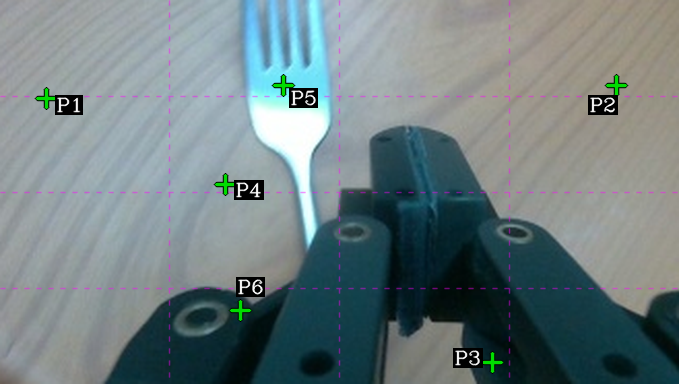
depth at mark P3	7.6 centimeters
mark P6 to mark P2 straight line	16.2 centimeters
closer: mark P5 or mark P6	mark P6
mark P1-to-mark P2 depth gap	3.6 centimeters
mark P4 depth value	13.0 centimeters
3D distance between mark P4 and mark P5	3.4 centimeters
